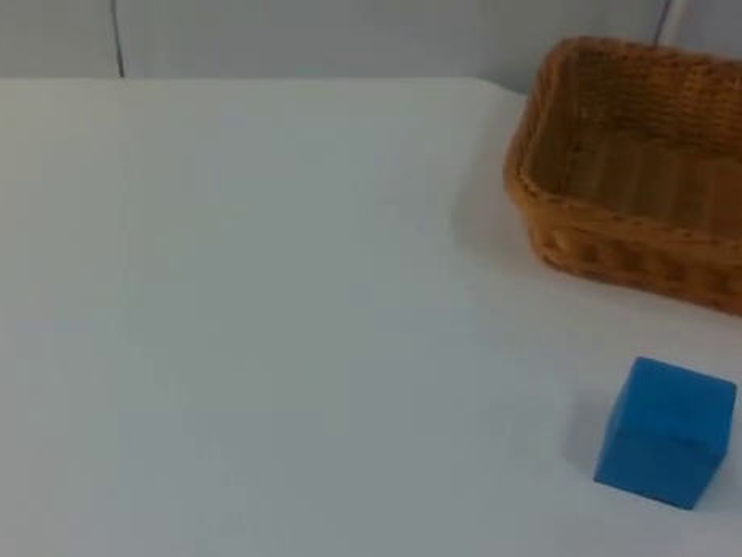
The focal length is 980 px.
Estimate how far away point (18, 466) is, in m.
0.514
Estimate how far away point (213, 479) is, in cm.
50.8
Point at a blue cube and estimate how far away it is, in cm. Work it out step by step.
Pixel: (666, 432)
Edges: (649, 497), (688, 370)
Span in the image = sqrt((688 - 649)^2 + (497 - 370)^2) = 133 px
Actual span: about 6.6 cm
Distance from the camera = focal length * actual span / span in the image = 980 * 6.6 / 133 = 48.6 cm
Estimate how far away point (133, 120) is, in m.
0.711
